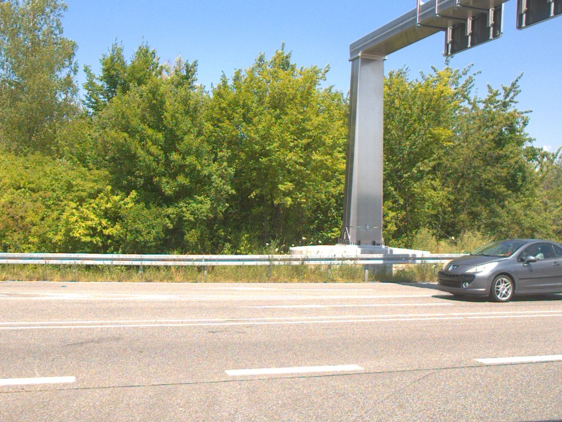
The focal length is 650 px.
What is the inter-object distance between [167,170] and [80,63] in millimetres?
12994

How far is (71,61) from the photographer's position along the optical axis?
31.8 m

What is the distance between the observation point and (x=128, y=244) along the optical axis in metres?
21.3

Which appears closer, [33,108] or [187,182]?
[187,182]

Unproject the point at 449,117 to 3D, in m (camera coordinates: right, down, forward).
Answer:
(7.52, -3.98, 29.35)

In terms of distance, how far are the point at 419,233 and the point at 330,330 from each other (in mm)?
18633

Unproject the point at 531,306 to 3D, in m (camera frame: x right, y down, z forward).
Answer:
(5.08, 1.86, 13.40)

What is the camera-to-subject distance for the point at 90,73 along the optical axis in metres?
26.5

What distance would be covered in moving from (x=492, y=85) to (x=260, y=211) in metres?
15.9

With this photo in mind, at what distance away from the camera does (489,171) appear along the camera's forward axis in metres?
30.4

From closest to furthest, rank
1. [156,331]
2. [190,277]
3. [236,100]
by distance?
[156,331], [190,277], [236,100]

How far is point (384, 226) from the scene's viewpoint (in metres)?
29.5

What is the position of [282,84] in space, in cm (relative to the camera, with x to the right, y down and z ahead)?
(4, -437, 2367)

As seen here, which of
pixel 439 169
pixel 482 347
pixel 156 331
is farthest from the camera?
pixel 439 169

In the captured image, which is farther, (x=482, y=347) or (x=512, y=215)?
(x=512, y=215)

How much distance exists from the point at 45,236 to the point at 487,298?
48.1 ft

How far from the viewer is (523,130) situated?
36130mm

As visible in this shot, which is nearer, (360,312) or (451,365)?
(451,365)

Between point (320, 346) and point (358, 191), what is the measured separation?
15.6 metres

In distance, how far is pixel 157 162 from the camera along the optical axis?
21538 mm

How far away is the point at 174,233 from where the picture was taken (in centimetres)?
2258

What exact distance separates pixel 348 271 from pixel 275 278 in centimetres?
243

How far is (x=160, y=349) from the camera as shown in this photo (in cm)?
778
